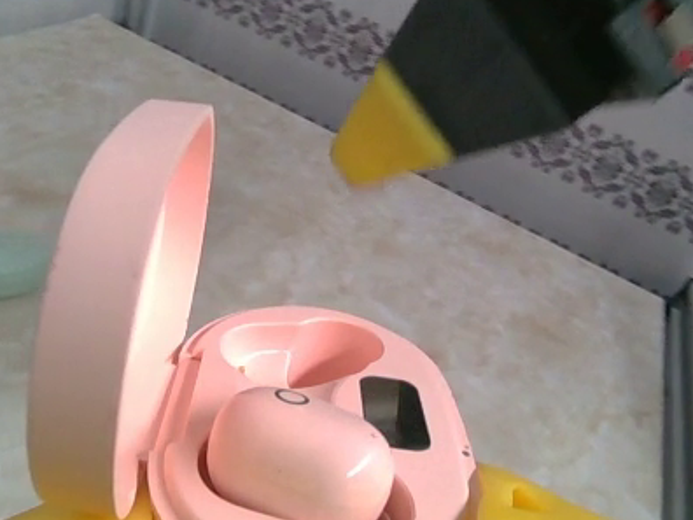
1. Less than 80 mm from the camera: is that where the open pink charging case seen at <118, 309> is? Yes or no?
yes
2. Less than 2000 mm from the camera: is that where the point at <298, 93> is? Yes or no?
yes
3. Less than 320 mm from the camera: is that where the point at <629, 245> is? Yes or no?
no
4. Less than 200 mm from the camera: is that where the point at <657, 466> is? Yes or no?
no
